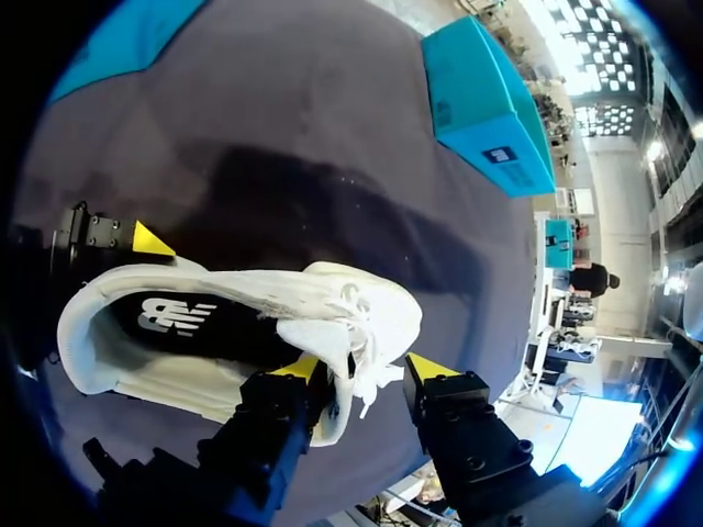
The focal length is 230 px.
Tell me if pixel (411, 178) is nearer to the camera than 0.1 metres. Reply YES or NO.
NO
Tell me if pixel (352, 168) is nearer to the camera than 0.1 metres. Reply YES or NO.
NO
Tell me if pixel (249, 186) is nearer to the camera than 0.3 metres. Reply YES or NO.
YES
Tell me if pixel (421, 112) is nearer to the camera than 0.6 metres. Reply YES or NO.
YES
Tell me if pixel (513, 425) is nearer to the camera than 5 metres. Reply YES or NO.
YES
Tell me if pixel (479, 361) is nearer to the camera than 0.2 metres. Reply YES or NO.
NO
